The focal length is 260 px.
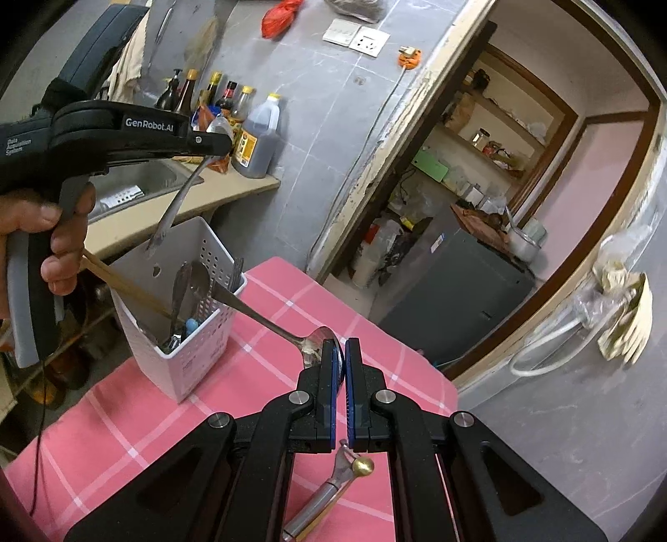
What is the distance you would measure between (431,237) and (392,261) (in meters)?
0.556

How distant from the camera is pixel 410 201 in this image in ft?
6.032

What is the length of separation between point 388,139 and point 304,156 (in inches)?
9.81

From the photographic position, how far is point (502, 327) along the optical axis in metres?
0.805

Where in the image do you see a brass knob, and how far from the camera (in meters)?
(362,466), 0.270 meters

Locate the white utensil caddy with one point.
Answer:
(183, 316)

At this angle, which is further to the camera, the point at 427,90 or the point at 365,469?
the point at 427,90

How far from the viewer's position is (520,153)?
1.390 m

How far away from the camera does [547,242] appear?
1006mm

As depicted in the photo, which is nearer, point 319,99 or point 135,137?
point 135,137

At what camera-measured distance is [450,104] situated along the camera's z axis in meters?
1.385

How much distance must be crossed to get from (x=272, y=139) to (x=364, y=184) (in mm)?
290

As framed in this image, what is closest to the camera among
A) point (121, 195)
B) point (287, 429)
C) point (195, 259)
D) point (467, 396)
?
point (287, 429)

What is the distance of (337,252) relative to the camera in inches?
35.90

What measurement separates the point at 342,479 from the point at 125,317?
0.977 ft

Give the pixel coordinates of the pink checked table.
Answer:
[267,367]

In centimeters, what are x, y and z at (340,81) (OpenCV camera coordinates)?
(1.6, -53.5, 54.0)

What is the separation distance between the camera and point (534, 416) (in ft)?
1.727

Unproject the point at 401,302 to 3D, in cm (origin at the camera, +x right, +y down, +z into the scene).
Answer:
(32.5, 11.0, 122.0)

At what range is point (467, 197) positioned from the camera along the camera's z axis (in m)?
1.605
